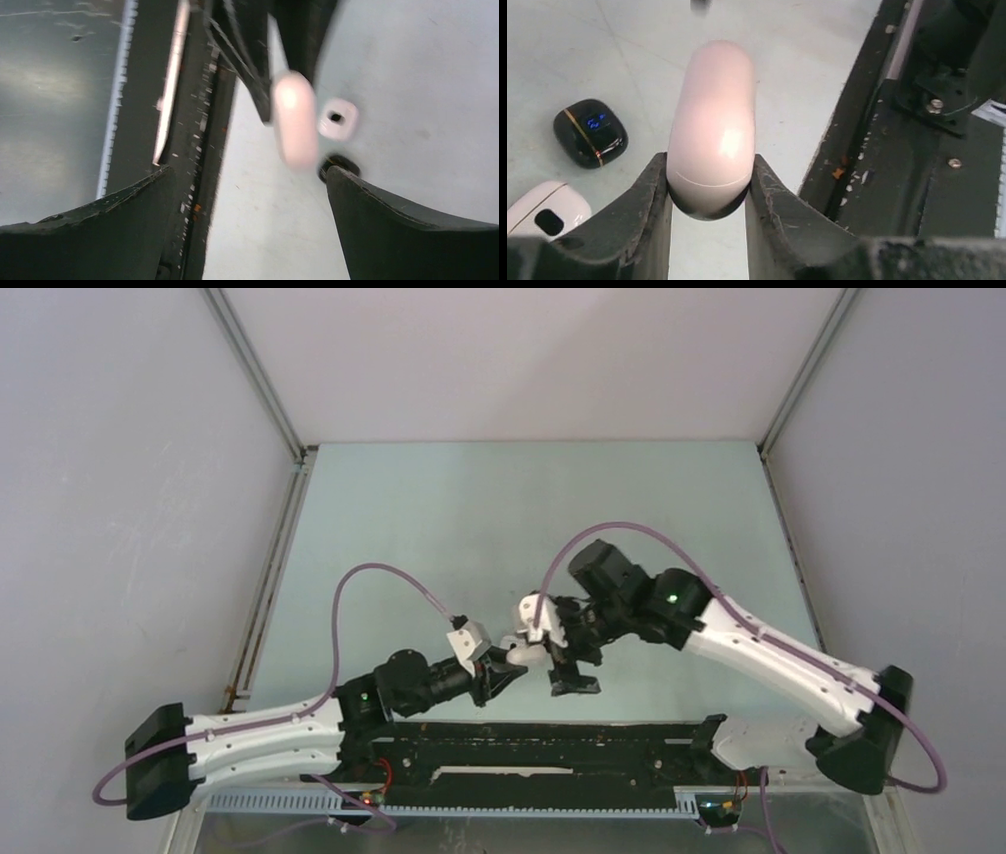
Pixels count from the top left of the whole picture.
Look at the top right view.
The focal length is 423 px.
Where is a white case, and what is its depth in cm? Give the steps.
Pixel: (713, 110)
Edge pixels: (673, 125), (754, 136)
Span in the image = √((754 − 673)² + (136 − 125)²) = 82 px
Real span ≈ 2.4 cm
Depth = focal length × real span / span in the image = 423 × 2.4 / 82 = 12.4 cm
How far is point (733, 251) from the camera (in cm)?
29.3
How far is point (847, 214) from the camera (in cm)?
31.9
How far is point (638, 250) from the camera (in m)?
0.070
